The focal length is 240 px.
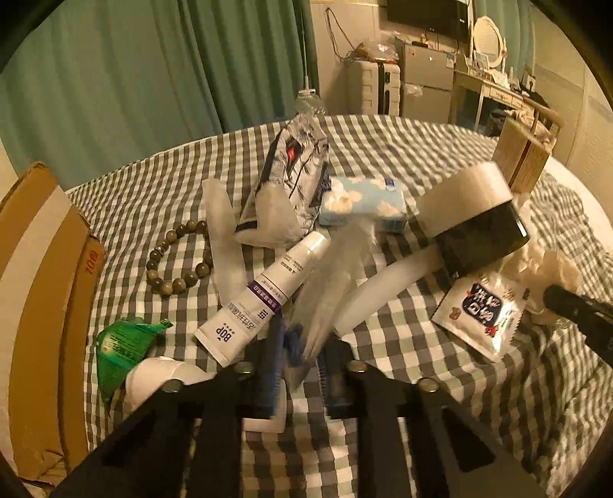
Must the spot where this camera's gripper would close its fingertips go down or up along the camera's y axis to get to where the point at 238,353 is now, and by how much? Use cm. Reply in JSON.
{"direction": "down", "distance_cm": 2.5}

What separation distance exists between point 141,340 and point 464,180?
0.741 feet

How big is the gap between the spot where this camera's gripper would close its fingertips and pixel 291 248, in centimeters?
5.9

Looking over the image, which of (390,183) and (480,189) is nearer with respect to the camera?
(480,189)

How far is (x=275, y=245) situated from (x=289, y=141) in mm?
87

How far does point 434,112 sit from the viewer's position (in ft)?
3.780

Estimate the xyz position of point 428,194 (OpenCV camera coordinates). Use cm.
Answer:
(9.1, -4.7, 13.9)

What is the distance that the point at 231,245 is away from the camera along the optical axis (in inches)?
7.61

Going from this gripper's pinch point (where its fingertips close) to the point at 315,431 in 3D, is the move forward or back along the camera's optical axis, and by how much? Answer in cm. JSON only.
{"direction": "back", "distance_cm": 2.5}

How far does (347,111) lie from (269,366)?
190.9cm

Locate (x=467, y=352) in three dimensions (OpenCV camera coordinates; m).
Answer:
(0.113, 0.060, 0.118)

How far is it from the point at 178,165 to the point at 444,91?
1.696 meters

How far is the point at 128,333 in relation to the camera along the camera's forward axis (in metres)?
0.119

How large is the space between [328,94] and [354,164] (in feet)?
5.545

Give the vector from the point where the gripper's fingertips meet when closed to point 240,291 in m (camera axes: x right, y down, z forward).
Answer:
(-0.040, -0.013, 0.035)

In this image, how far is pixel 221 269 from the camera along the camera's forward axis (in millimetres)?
178

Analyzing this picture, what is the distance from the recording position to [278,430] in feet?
0.351

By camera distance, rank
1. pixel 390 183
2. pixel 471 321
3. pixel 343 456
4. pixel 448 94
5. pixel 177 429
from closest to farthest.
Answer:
pixel 177 429 < pixel 343 456 < pixel 471 321 < pixel 390 183 < pixel 448 94

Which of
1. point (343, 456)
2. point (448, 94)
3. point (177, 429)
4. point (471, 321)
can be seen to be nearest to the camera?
point (177, 429)

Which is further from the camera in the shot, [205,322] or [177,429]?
[205,322]

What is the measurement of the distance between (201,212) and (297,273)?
0.428 feet

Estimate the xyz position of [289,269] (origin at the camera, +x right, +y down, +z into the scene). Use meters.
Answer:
(-0.005, 0.005, 0.160)

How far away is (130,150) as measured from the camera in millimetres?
764

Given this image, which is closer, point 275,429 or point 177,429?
point 177,429

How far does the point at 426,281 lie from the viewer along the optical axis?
0.157 meters

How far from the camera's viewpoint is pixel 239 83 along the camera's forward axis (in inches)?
54.87

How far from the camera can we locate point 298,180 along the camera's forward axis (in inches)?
7.42
